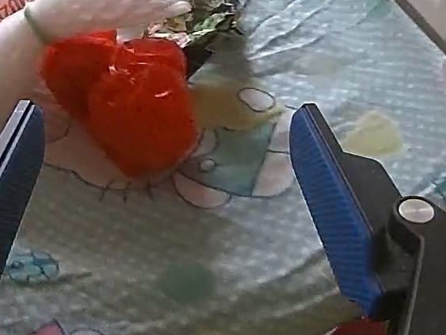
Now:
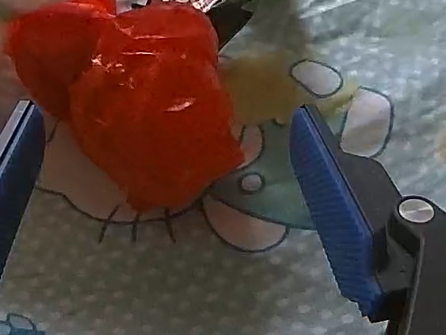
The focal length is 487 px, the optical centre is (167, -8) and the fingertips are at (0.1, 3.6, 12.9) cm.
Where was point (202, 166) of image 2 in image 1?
[174, 153]
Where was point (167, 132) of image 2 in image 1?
[152, 129]
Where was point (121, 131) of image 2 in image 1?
[120, 127]
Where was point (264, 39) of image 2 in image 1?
[220, 73]
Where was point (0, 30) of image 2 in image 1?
[42, 52]
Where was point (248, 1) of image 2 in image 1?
[209, 43]
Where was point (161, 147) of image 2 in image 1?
[147, 139]
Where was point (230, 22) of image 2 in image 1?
[197, 58]
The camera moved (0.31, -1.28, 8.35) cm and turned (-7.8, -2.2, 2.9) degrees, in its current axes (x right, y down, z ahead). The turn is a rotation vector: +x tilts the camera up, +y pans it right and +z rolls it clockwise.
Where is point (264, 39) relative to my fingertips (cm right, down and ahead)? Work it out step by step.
Match in image 1: (220, 73)
Lens distortion: small
With the camera's turn undone = (220, 73) rotated by (7.8, 2.2, -2.9) degrees = (241, 3)
Disparity in y = 3 - 39 = -36 px
Pixels from centre = 3 - (-8) = 11 px
Depth = (focal length * move down - pixels from centre * move ahead) / disparity = (487 * (-1.28) - 11 * 8.35) / (-36) = (-623.36 - 91.85) / (-36) = -715.21 / (-36) = 19.9 cm
Right of the camera = (x - centre x) * depth / focal length = (264 - 167) * 19.9 / 487 = 4.0 cm
Down from the camera = (y - centre y) * depth / focal length = (39 - (-8)) * 19.9 / 487 = 1.9 cm
Offset = (right, down, depth) - fingertips = (4.0, 1.9, 19.9) - (0.1, 3.6, 12.9) = (3.9, -1.7, 7.0) cm
Between the fingers? no
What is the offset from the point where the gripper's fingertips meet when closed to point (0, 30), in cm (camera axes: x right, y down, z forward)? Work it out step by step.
Match in image 1: (42, 52)
Lens distortion: small
With the camera's turn undone = (42, 52) rotated by (7.8, 2.2, -2.9) degrees = (64, -9)
Disparity in x = 64 - 0 = 64 px
Pixels from centre = 64 - 167 = -103 px
Depth = (focal length * move right - pixels from centre * move ahead) / disparity = (487 * 0.31 - (-103) * 8.35) / 64 = (150.97 - (-860.05)) / 64 = 1011.02 / 64 = 15.8 cm
Right of the camera: about -5.7 cm
Down from the camera: about 1.3 cm
Offset = (right, down, depth) - fingertips = (-5.7, 1.3, 15.8) - (0.1, 3.6, 12.9) = (-5.8, -2.3, 2.9) cm
Between the fingers? no
